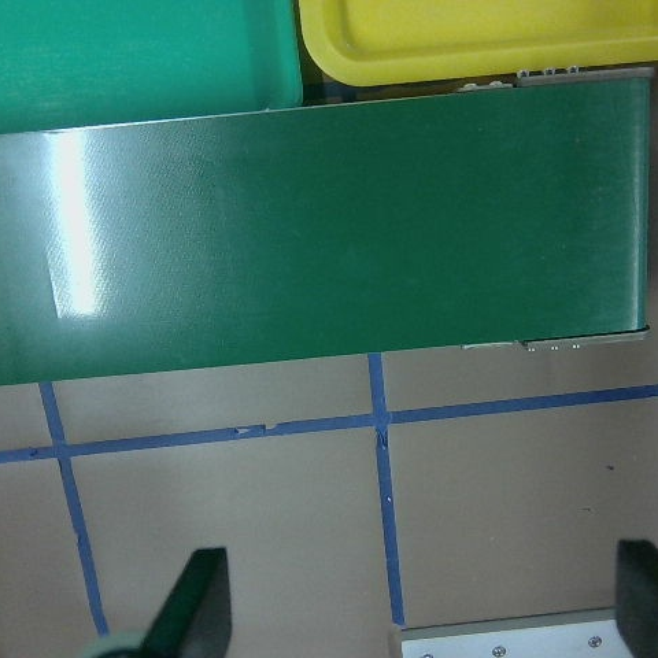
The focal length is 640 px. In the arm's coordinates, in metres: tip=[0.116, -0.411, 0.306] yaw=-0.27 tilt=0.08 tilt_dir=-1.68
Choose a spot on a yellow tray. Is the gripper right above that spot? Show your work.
Yellow tray: at (366, 41)
Going straight down, the gripper lands at: (386, 348)
Offset right in the image ≈ -0.008 m
Offset up in the image ≈ 0.194 m
Image right, in the arm's axes = (cos(yaw), sin(yaw)) = (cos(-0.27), sin(-0.27)) = (0.964, -0.267)
Image up, in the arm's axes = (-sin(yaw), cos(yaw)) = (0.267, 0.964)
Move = offset right * image right + offset up * image up = -0.008 * (0.964, -0.267) + 0.194 * (0.267, 0.964) = (0.044, 0.189) m
New position = tip + move = (0.116, -0.411) + (0.044, 0.189) = (0.160, -0.222) m
Distance to move = sqrt(0.044^2 + 0.189^2) = 0.194 m
Lined up (within 0.02 m)? 0.194 >= 0.02, so no
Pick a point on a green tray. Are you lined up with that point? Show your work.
Green tray: at (17, 65)
Going straight down, the gripper lands at: (386, 348)
Offset right in the image ≈ -0.238 m
Offset up in the image ≈ 0.184 m
Image right, in the arm's axes = (cos(yaw), sin(yaw)) = (cos(-0.27), sin(-0.27)) = (0.964, -0.267)
Image up, in the arm's axes = (-sin(yaw), cos(yaw)) = (0.267, 0.964)
Move = offset right * image right + offset up * image up = -0.238 * (0.964, -0.267) + 0.184 * (0.267, 0.964) = (-0.180, 0.241) m
New position = tip + move = (0.116, -0.411) + (-0.180, 0.241) = (-0.064, -0.170) m
Distance to move = sqrt((-0.180)^2 + 0.241^2) = 0.301 m
Lined up (within 0.02 m)? 0.301 >= 0.02, so no
